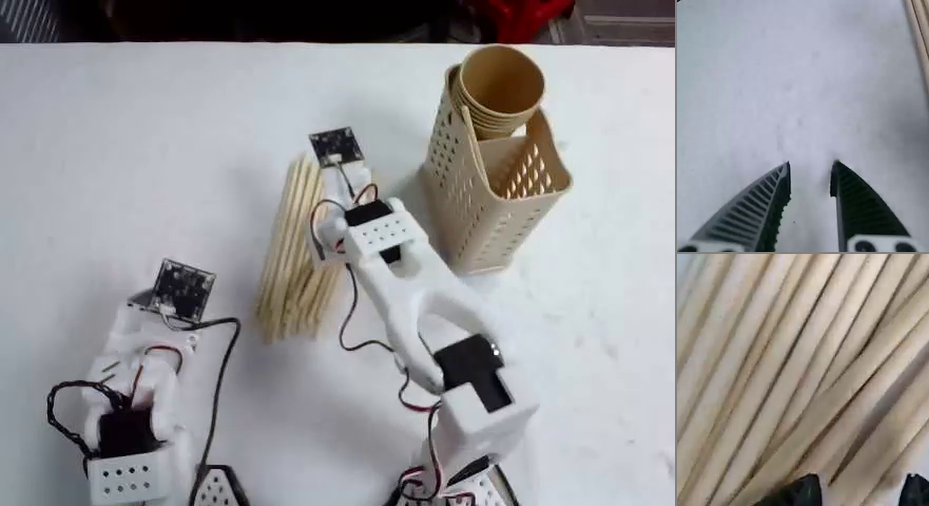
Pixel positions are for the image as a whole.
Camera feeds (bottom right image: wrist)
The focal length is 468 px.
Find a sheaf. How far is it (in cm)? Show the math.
Position in the image: (824, 359)
Edge pixels: (684, 279), (907, 458)
Apparent size = sqrt((907 - 684)**2 + (458 - 279)**2) = 286 px
Actual size ~ 9.1 cm
Depth = focal length * actual size / apparent size = 468 * 9.1 / 286 = 14.9 cm
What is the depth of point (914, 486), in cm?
12.6
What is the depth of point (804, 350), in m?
0.15
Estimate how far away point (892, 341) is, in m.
0.14
